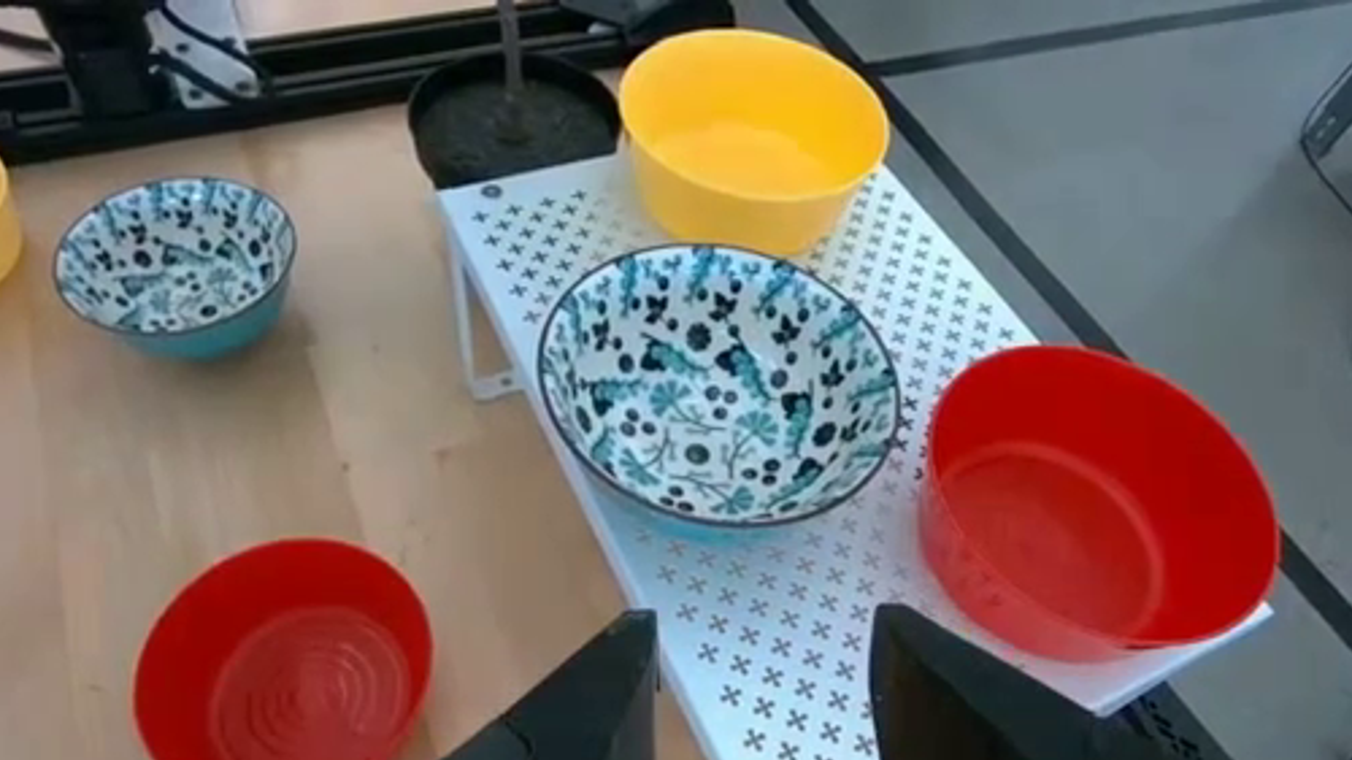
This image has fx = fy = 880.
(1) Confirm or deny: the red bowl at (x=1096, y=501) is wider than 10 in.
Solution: No
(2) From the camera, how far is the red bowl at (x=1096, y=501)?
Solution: 33.5 cm
